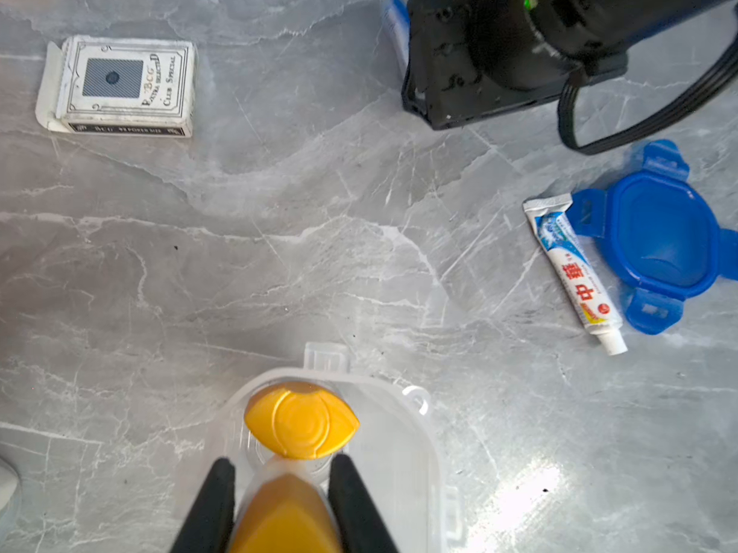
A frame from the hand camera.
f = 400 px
Distance from camera: which is greater, the gold-capped bottle @ [284, 544] or the point at [334, 159]?
the point at [334, 159]
What's the as-the-crow-flies distance from the point at [90, 46] to the gold-capped bottle @ [284, 544]?
32.3cm
What's the camera depth reading for the point at [47, 401]?
22.4cm
ok so the point at [90, 46] and the point at [723, 509], which one is further away from the camera in this shot
the point at [723, 509]
depth of the point at [397, 513]
26.2cm
Give me the depth of the point at [266, 361].
25.9cm
Checking: how far is the point at [105, 498] from my camera right now?
22.4cm
